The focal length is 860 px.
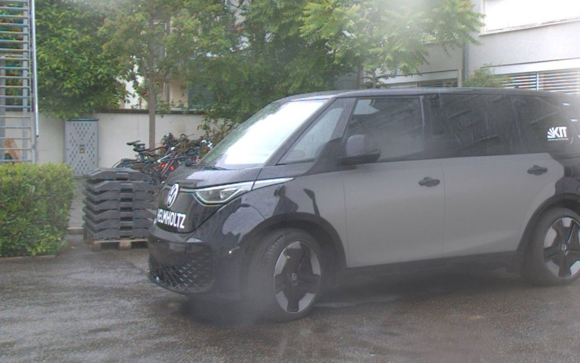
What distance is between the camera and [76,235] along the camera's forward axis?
493 inches

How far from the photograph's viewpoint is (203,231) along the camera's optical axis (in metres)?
6.86

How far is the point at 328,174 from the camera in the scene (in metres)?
7.19

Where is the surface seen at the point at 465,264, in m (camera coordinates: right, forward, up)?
(1.60, 7.74, -0.72)

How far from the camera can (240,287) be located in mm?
6944

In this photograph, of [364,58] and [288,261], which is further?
[364,58]

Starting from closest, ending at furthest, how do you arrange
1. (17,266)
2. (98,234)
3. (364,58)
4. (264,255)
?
(264,255) → (17,266) → (98,234) → (364,58)

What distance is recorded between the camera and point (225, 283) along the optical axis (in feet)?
22.9

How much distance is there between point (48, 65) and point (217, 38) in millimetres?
5827

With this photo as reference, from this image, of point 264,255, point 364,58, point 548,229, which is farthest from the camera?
point 364,58

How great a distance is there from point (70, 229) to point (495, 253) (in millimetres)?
6879

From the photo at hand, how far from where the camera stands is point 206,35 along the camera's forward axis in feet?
66.5

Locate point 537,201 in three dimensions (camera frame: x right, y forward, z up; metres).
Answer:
(2.38, 8.11, -0.19)

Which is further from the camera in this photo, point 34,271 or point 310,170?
point 34,271

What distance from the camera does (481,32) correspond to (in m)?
21.1

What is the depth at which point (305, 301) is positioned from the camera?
720 centimetres

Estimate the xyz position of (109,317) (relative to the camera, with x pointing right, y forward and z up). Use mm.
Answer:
(-1491, 7364, -1066)

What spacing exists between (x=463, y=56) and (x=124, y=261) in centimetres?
1340

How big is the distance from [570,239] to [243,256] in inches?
130

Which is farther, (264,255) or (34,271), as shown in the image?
(34,271)

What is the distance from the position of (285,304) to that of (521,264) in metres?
2.50

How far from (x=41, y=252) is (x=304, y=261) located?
4534mm

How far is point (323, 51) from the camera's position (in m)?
19.9
